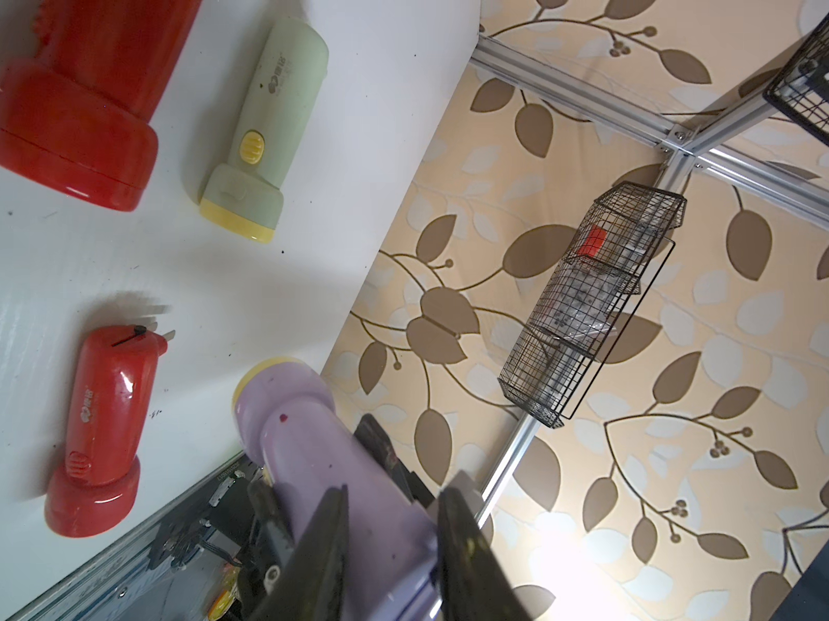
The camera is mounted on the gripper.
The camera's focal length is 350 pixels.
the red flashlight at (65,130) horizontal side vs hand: left
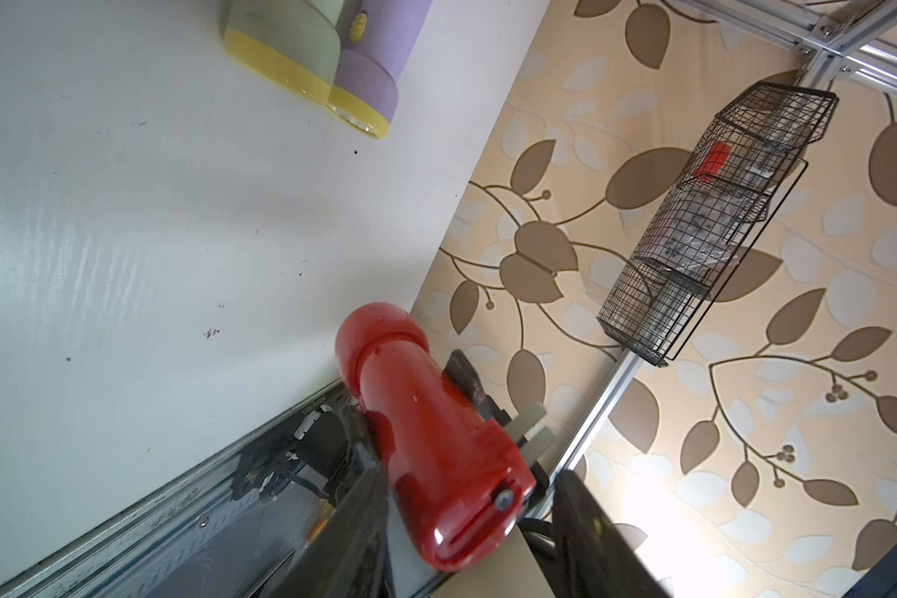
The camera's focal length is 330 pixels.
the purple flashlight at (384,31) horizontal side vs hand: left
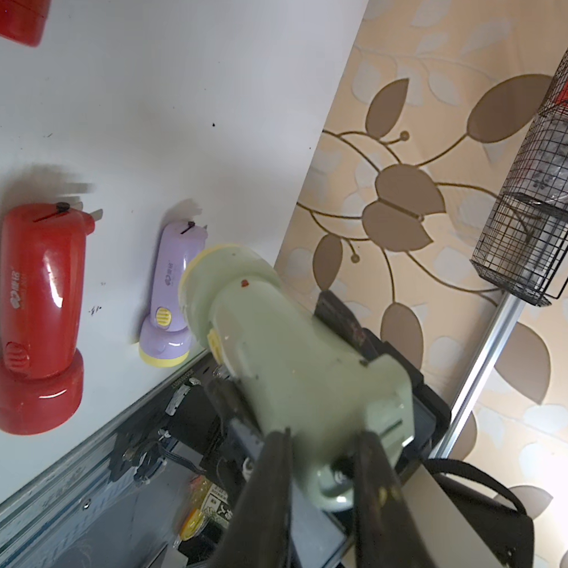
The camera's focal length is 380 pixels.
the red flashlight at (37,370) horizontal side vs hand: left
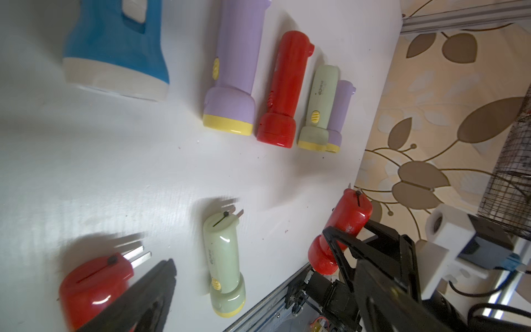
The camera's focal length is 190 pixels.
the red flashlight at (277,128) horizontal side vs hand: right
